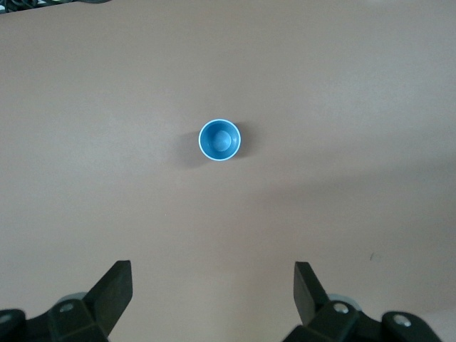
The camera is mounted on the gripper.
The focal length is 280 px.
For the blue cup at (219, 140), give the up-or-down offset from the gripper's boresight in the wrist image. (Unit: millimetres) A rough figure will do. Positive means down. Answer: -97
